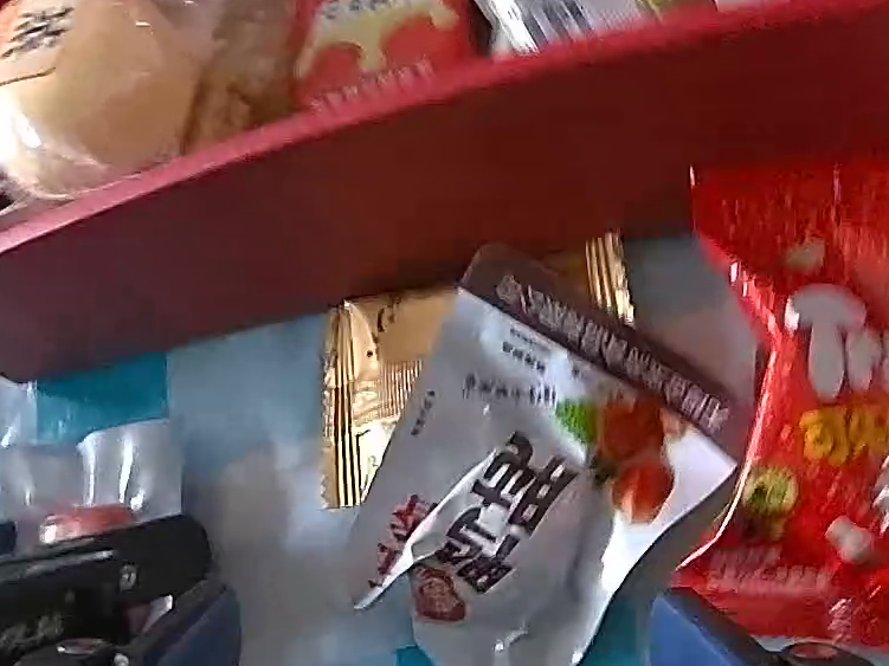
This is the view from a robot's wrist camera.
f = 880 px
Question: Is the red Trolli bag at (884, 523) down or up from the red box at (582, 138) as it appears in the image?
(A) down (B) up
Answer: A

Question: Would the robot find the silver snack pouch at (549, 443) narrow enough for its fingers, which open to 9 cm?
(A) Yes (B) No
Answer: A

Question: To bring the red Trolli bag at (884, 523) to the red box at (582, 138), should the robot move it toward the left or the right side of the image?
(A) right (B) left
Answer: B

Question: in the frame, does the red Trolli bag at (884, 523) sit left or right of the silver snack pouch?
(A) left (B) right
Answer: B

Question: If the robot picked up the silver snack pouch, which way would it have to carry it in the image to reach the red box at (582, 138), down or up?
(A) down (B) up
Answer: B

